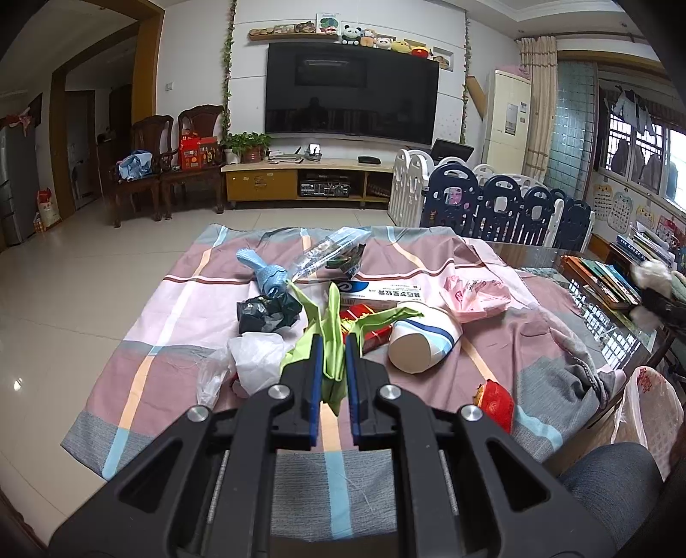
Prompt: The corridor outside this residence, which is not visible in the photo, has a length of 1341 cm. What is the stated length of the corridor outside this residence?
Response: 1341 cm

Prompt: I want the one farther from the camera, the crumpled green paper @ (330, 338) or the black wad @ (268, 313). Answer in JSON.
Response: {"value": "black wad"}

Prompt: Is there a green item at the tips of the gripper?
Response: Yes, there is a green item at the tips of the gripper.

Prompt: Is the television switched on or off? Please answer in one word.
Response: Off

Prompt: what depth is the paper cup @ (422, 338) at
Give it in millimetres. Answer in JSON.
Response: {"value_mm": 247}

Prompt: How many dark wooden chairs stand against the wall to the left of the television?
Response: Two chairs

